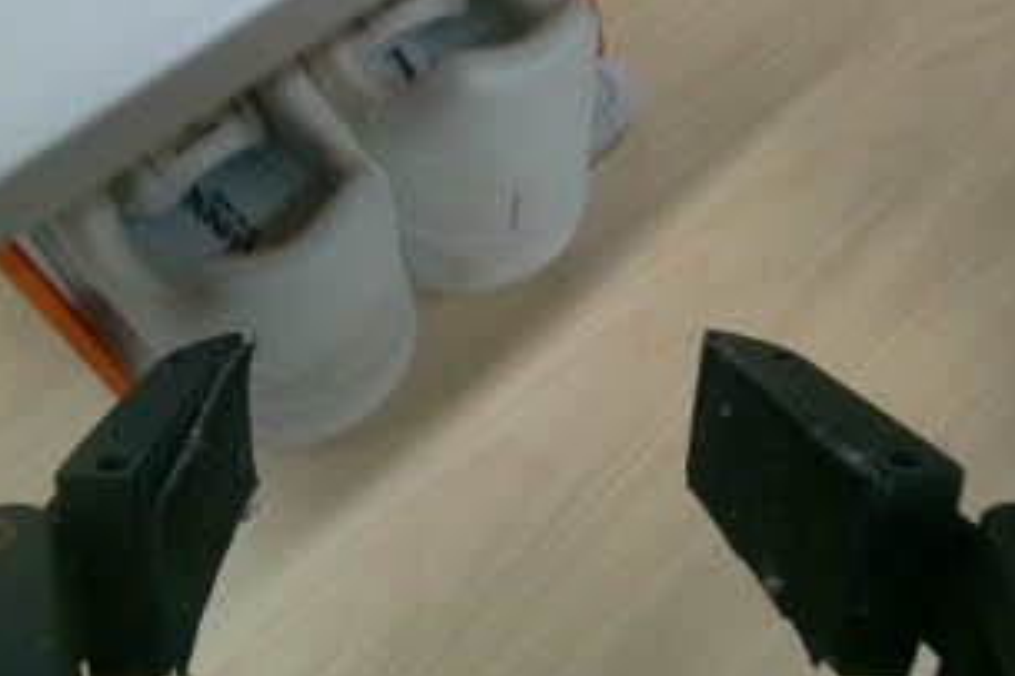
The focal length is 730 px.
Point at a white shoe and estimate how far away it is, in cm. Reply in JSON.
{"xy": [237, 238], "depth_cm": 22.9}
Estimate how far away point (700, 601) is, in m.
0.246
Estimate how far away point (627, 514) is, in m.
0.255
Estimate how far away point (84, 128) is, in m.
0.108
